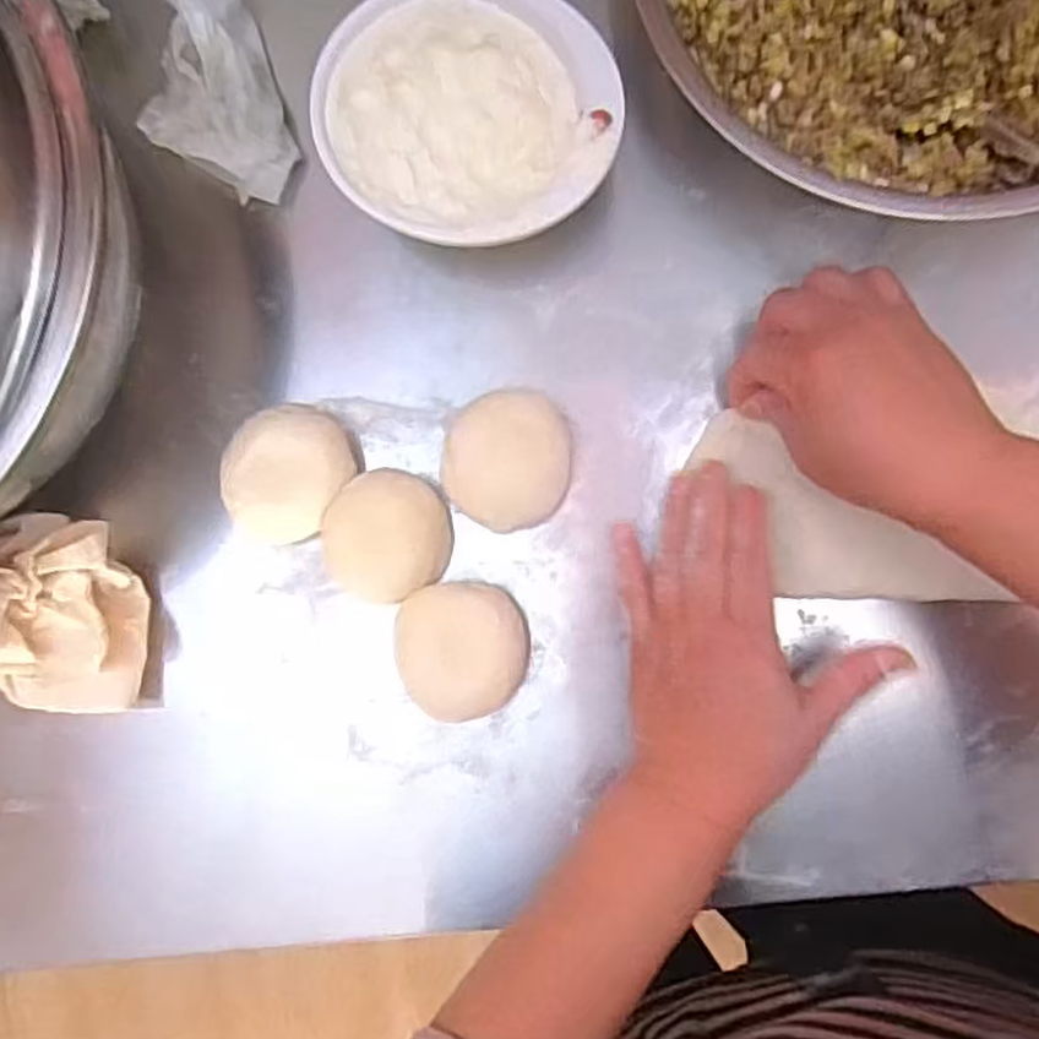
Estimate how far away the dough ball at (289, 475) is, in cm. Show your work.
Edges: (285, 404), (285, 546)
Actual size ≈ 7.2 cm
Size in pixels = 546 − 404 = 142 px
Focal length ≈ 860 px
Depth = focal length × actual size / size in pixels = 860 × 7.2 / 142 = 43.6 cm
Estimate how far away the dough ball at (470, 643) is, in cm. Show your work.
Edges: (461, 581), (461, 723)
Actual size ≈ 7.0 cm
Size in pixels = 723 − 581 = 142 px
Depth = focal length × actual size / size in pixels = 860 × 7.0 / 142 = 42.4 cm
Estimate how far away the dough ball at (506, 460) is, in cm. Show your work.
Edges: (508, 388), (507, 533)
Actual size ≈ 7.2 cm
Size in pixels = √((508 − 507)² + (533 − 388)²) = 145 px
Depth = focal length × actual size / size in pixels = 860 × 7.2 / 145 = 42.7 cm
